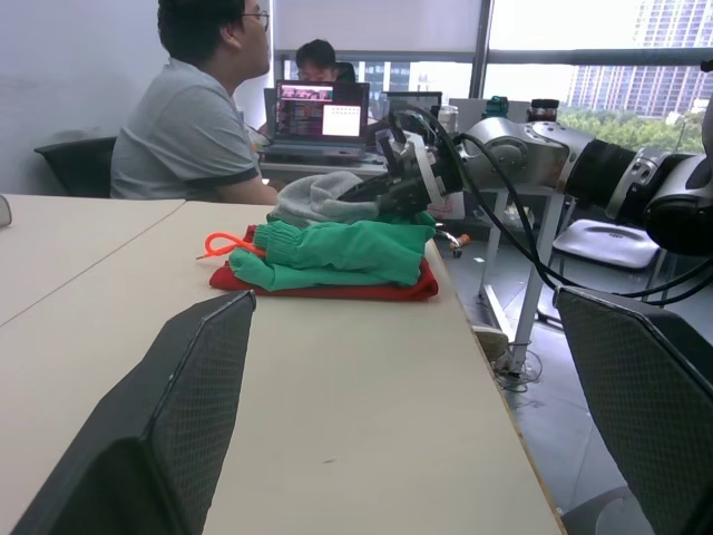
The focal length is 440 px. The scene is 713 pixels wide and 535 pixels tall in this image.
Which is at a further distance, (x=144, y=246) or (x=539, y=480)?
(x=144, y=246)

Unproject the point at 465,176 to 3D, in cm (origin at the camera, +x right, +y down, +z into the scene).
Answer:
(10.2, -8.5, 41.1)

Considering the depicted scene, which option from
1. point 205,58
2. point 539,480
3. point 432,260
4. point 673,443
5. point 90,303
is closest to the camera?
point 673,443

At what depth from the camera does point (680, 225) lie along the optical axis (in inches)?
13.14

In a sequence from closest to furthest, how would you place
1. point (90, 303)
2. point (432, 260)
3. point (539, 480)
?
point (539, 480)
point (90, 303)
point (432, 260)

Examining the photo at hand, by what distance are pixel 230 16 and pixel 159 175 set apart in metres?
0.39

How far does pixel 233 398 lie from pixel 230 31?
1076mm

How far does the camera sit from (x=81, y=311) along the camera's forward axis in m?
0.38

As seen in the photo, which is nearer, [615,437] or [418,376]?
[615,437]

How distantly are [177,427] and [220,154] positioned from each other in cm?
97.1

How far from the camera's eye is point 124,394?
0.201 feet

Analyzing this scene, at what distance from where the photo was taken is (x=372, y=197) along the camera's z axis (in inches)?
18.00

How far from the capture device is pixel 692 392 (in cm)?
6.2

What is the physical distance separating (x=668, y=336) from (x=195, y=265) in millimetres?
481

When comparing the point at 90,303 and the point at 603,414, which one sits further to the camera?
the point at 90,303

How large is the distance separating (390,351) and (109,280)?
0.979 ft

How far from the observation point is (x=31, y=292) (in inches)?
15.98

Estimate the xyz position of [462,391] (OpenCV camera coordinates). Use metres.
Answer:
(0.074, 0.087, 0.305)

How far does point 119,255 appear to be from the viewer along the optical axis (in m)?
0.51

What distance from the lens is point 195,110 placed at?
92.8 centimetres

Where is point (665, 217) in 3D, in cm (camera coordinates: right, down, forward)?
(24.3, -3.9, 33.9)

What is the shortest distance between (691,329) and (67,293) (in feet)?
1.55

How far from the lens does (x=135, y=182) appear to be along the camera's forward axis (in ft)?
3.15
